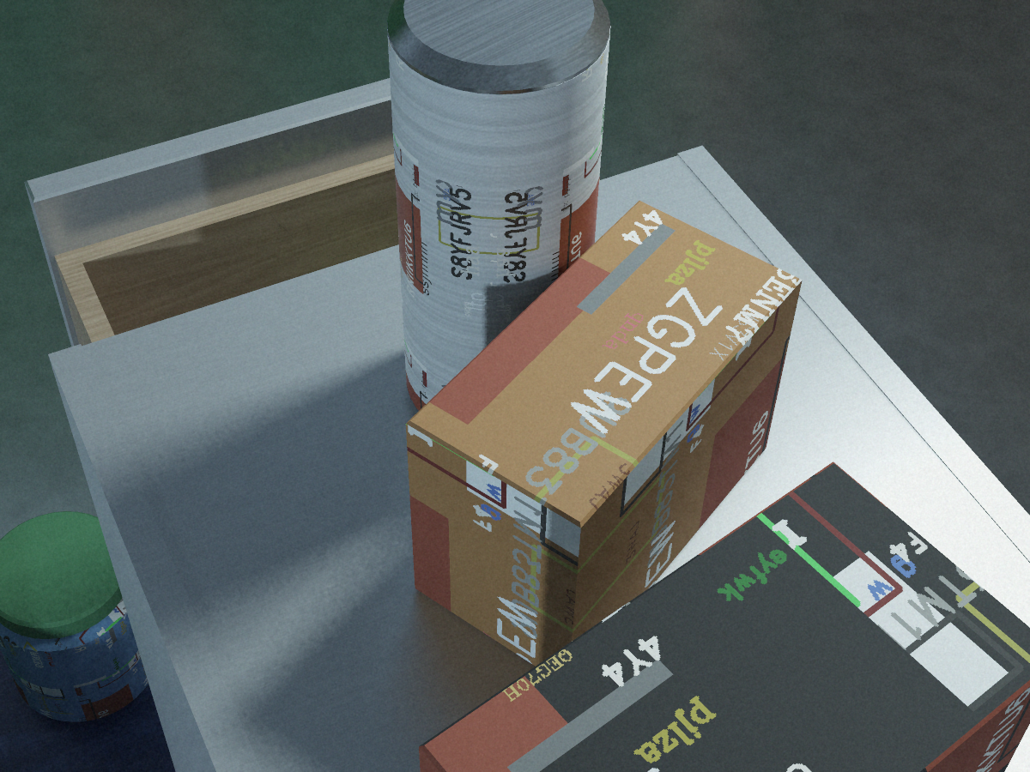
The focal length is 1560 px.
Prompt: So is the spot at pixel column 431, row 596 further from the camera than 600 millimetres, would you say? (yes/no)
Response: No

Prompt: Estimate the camera's range to the can near column 490, row 165. [mm]
Response: 368 millimetres

Prompt: Tell me the distance between the camera and the box near column 596, row 431. [mm]
Response: 364 millimetres

Prompt: For the jar near column 66, row 619 and the spot at pixel column 647, row 291, whose distance to the camera is larger?
Response: The jar near column 66, row 619

Prompt: Figure out whether the spot at pixel column 12, row 623 or the spot at pixel column 166, row 135 is nearer the camera.
Response: The spot at pixel column 12, row 623

